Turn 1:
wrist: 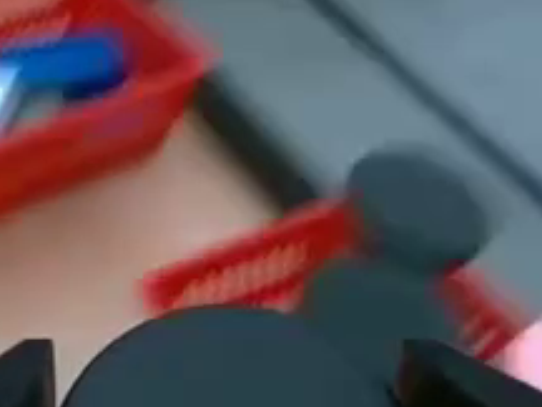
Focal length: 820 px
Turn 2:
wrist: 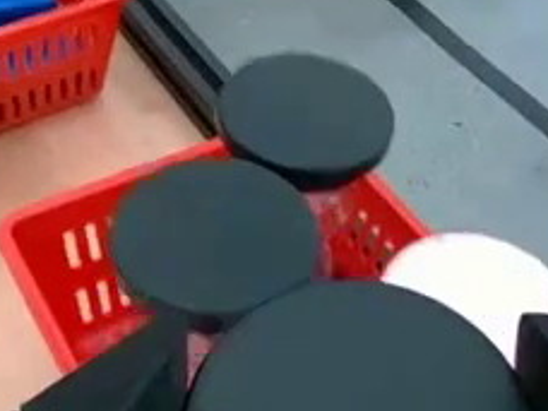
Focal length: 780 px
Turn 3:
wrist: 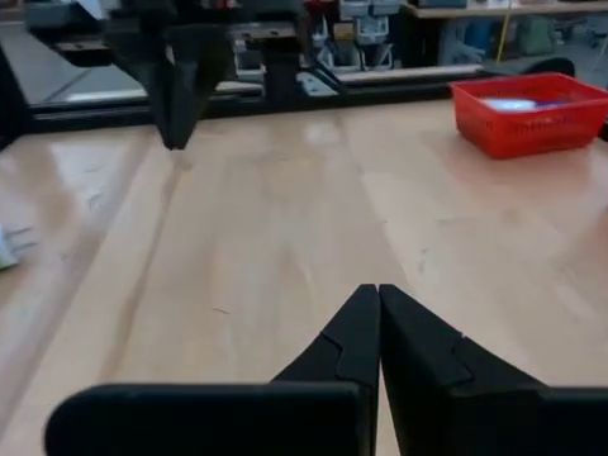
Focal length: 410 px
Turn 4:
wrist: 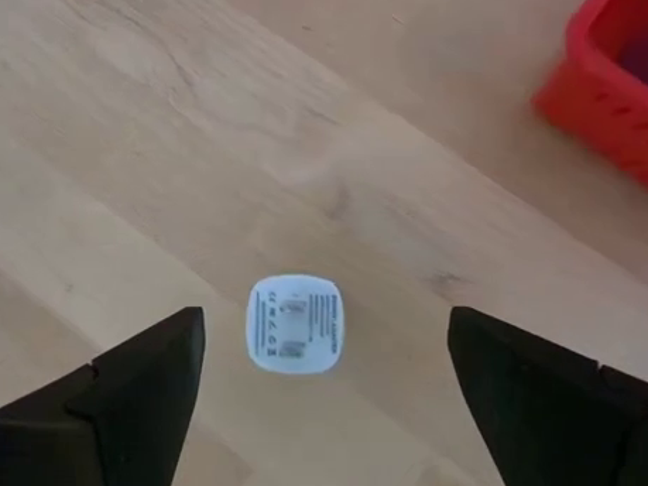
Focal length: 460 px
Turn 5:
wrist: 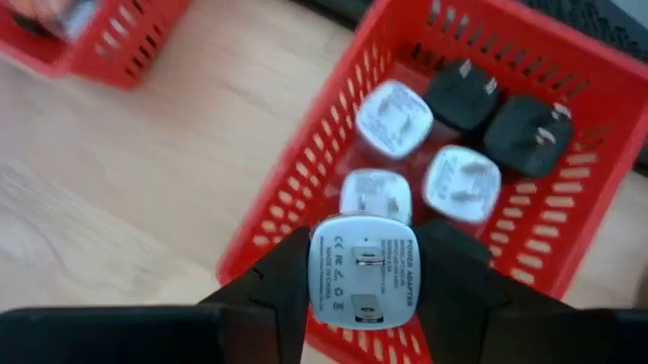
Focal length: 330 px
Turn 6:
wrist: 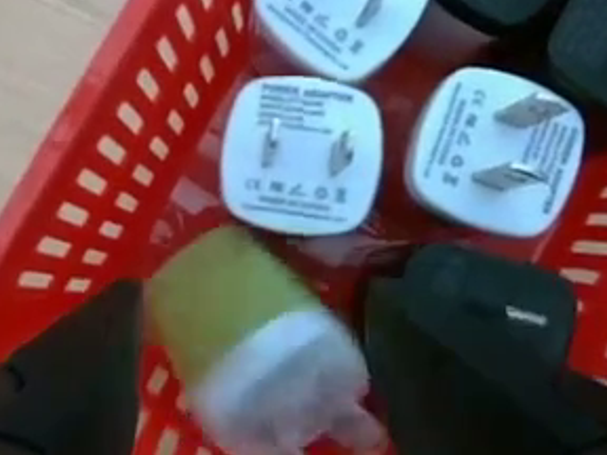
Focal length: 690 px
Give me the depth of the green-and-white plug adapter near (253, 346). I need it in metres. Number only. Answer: 0.11
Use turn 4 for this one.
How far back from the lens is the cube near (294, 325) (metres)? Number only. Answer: 0.13
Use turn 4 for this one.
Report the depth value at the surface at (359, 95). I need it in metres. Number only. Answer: 0.18
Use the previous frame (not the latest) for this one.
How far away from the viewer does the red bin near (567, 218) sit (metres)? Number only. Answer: 0.13
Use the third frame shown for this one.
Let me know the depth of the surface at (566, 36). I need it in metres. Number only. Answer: 3.66
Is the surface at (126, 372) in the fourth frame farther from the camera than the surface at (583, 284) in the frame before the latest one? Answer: no
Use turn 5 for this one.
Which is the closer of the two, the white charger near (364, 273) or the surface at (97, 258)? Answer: white charger near (364, 273)
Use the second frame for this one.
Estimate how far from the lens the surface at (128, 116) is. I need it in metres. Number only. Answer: 0.33
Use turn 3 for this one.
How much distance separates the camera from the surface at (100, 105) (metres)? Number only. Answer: 0.61
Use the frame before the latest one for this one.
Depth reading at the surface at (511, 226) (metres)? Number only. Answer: 0.15
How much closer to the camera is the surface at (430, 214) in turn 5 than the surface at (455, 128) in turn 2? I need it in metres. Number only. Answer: 1.41
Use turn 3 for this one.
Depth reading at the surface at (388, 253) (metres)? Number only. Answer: 0.31
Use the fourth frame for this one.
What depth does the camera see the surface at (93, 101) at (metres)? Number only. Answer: 0.17
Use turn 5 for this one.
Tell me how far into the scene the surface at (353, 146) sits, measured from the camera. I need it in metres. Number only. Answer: 0.18
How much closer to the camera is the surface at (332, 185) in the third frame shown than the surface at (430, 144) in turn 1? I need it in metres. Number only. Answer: 1.29
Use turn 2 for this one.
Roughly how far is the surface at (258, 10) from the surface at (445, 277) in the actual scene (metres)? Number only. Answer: 1.68
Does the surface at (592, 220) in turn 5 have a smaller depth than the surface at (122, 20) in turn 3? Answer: yes
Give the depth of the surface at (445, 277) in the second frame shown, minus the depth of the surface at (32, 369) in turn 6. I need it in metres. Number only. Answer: 0.09
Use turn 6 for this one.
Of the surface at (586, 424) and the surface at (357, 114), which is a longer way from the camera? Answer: surface at (357, 114)
